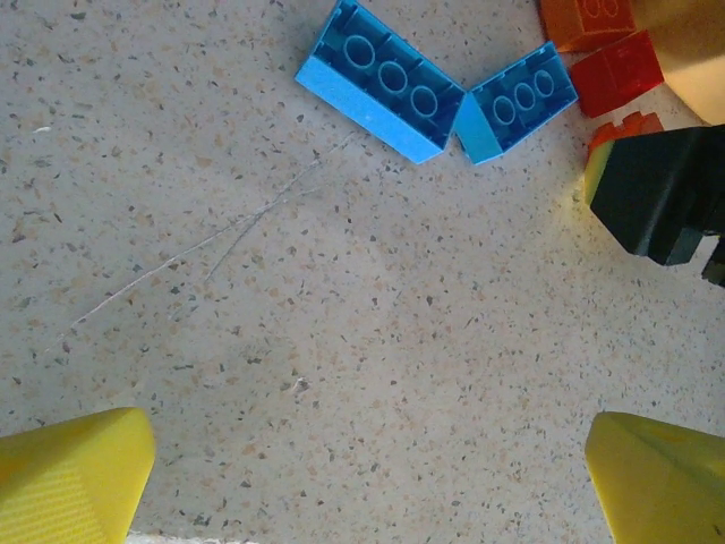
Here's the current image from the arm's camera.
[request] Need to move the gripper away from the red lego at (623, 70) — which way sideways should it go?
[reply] left
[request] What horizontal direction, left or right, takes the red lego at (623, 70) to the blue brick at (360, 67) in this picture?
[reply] left
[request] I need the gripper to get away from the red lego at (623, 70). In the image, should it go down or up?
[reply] down
